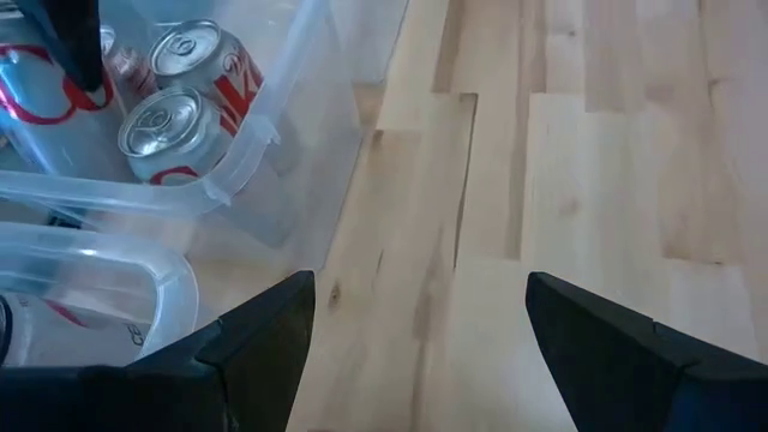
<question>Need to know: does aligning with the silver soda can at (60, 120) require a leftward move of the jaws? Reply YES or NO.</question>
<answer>YES.</answer>
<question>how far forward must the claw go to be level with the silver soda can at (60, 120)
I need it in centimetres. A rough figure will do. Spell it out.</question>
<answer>Fourteen centimetres.</answer>
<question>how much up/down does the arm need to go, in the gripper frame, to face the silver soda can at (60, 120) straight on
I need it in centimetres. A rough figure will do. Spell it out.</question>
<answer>Up three centimetres.</answer>
